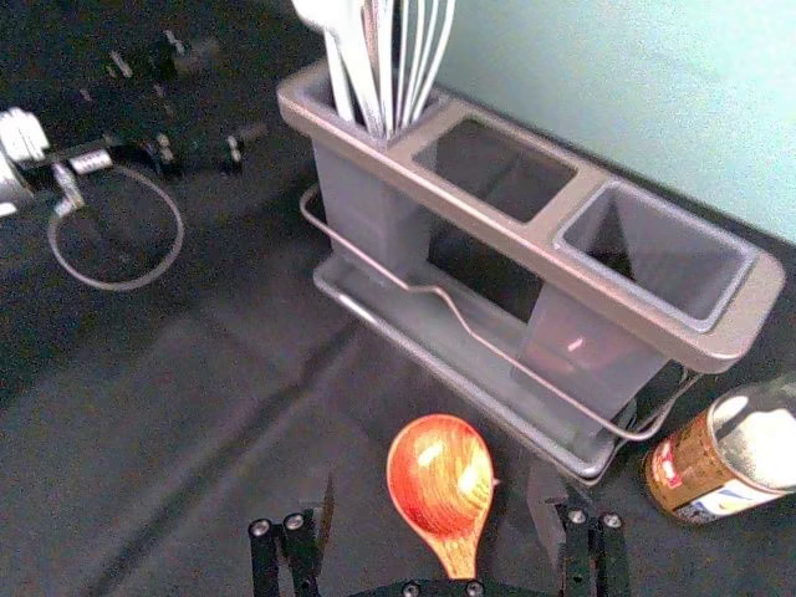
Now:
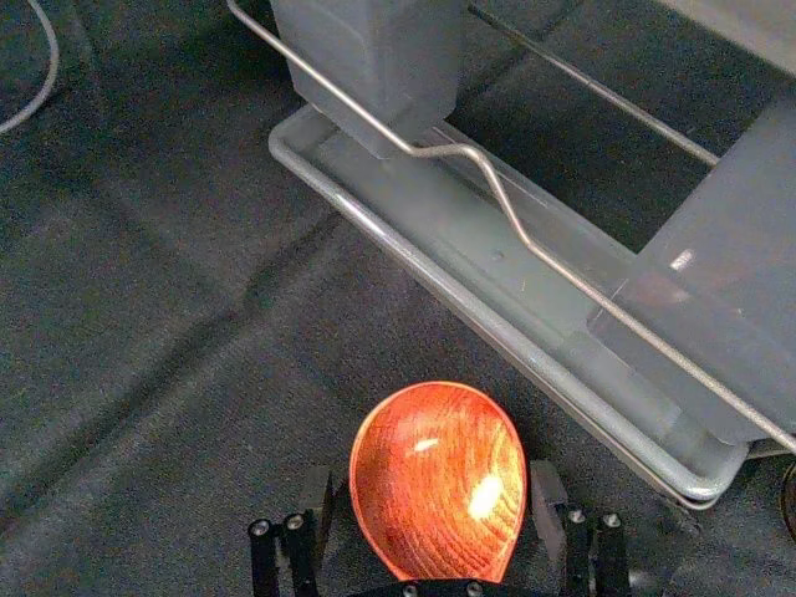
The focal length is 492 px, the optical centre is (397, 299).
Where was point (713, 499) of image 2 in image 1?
[598, 476]
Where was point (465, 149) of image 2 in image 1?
[436, 289]
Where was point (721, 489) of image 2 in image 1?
[602, 470]
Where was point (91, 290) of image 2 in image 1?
[201, 376]
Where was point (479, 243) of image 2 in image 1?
[449, 333]
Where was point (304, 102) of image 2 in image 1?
[332, 251]
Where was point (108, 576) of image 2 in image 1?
[231, 552]
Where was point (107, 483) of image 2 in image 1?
[224, 496]
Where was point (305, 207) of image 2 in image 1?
[336, 316]
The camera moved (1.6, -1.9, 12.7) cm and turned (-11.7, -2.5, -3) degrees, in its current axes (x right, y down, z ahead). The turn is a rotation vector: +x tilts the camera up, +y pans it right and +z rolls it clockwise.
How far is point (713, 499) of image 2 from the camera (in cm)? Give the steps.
Same point in image 1: (598, 476)
Lens distortion: small
With the camera's turn undone = (598, 476) rotated by (11.7, 2.5, 3) degrees = (606, 381)
Disparity in y = 381 - 499 = -118 px
Pixels from centre = 381 - 299 = 82 px
Depth = (focal length × move down - pixels from centre × move ahead) / disparity = (492 × (-1.9) - 82 × 12.7) / (-118) = (-934.8 - 1041.4) / (-118) = -1976.2 / (-118) = 16.7 cm
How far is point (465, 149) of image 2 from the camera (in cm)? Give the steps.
Same point in image 1: (436, 289)
Lens distortion: small
With the camera's turn undone = (436, 289) rotated by (11.7, 2.5, 3) degrees = (462, 189)
Disparity in y = 189 - 149 = 40 px
Pixels from centre = 189 - 299 = -110 px
Depth = (focal length × move down - pixels from centre × move ahead) / disparity = (492 × (-1.9) - (-110) × 12.7) / 40 = (-934.8 - (-1397)) / 40 = 462.2 / 40 = 11.6 cm
